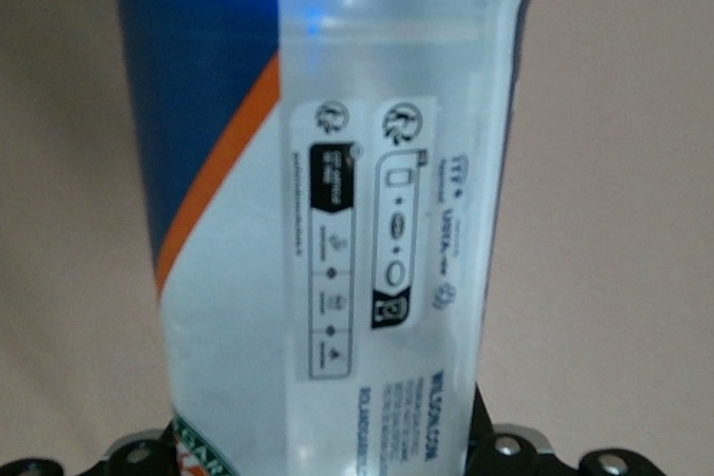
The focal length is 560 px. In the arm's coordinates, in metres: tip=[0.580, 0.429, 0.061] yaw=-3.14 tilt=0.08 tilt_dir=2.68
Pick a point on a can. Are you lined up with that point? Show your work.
Can: at (324, 73)
Spot straight below the gripper: (335, 318)
Gap right in the picture ~ -0.002 m
Gap up in the picture ~ 0.089 m
Picture right, in the arm's axes = (cos(yaw), sin(yaw)) = (cos(-3.14), sin(-3.14)) = (-1.000, -0.002)
Picture up, in the arm's axes = (-sin(yaw), cos(yaw)) = (0.002, -1.000)
Move = gap right * picture right + gap up * picture up = -0.002 * (-1.000, -0.002) + 0.089 * (0.002, -1.000) = (0.002, -0.089) m
New position = tip + move = (0.580, 0.429) + (0.002, -0.089) = (0.582, 0.340) m
Length of the move = sqrt(0.002**2 + (-0.089)**2) = 0.089 m
Lined up (within 0.02 m)? 0.089 >= 0.02, so no
